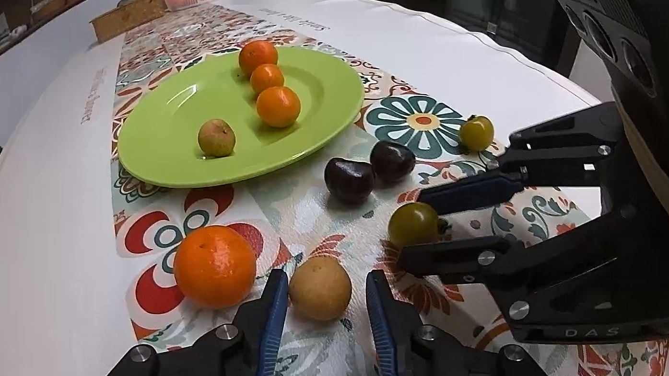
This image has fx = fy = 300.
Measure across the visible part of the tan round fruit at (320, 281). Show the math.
Actual size ≈ 2.8 cm
Edge pixels: (320, 256), (320, 320)
Size in the image = 320 - 256 = 64 px
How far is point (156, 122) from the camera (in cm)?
22.9
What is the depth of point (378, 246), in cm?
15.7
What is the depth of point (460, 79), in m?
0.29
